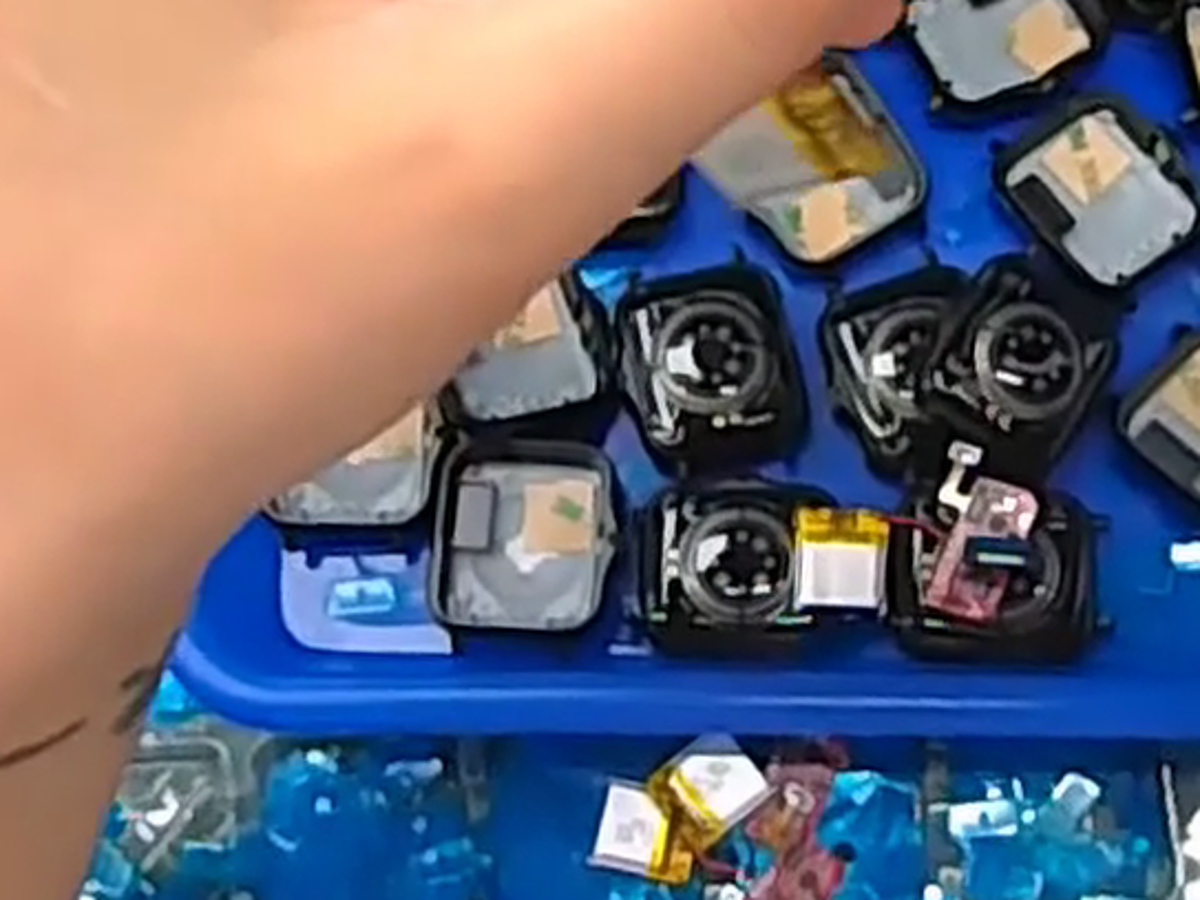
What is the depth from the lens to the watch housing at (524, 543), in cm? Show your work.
Edge pixels: (434, 541), (618, 541)
Physical size parallel to the image plane ~ 3.8 cm
Apparent size = 618 - 434 = 184 px
Focal length ~ 1670 px
Distance from the camera = focal length * physical size / apparent size = 1670 * 3.8 / 184 = 34.5 cm
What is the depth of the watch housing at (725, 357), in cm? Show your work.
Edge pixels: (712, 269), (712, 471)
Physical size parallel to the image plane ~ 4.3 cm
Apparent size = 471 - 269 = 202 px
Distance from the camera = focal length * physical size / apparent size = 1670 * 4.3 / 202 = 35.5 cm
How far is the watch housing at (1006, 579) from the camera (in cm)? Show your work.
Edge pixels: (890, 568), (1096, 568)
Physical size parallel to the image plane ~ 4.3 cm
Apparent size = 1096 - 890 = 206 px
Distance from the camera = focal length * physical size / apparent size = 1670 * 4.3 / 206 = 34.9 cm
